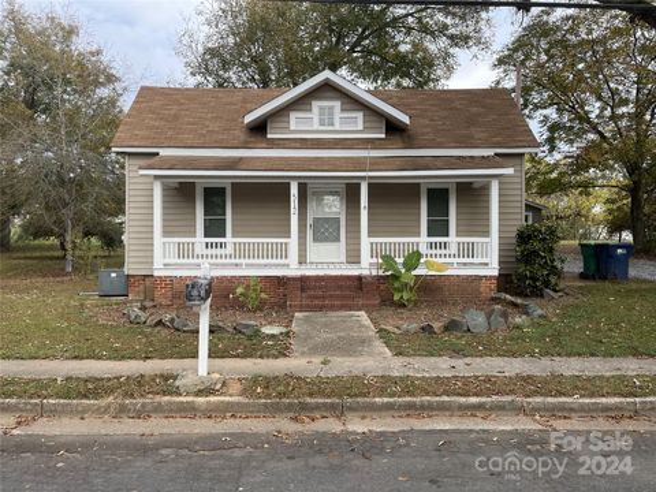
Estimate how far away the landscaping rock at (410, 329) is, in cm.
900.0
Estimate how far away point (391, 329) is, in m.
8.992
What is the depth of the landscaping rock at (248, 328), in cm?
868.0
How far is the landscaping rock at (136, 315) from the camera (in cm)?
982.0
